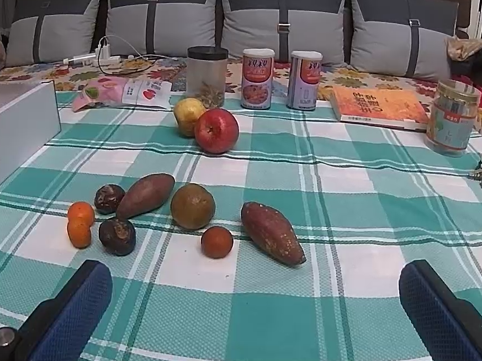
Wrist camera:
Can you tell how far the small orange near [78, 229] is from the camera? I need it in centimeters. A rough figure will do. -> Close to 32 cm.
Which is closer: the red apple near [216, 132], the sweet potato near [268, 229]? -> The sweet potato is closest.
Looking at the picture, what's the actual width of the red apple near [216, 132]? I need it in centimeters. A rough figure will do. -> Just about 7 cm.
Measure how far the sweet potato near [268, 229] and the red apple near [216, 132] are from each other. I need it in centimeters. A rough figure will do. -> Close to 21 cm.
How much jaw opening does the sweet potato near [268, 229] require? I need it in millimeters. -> It's about 39 mm across.
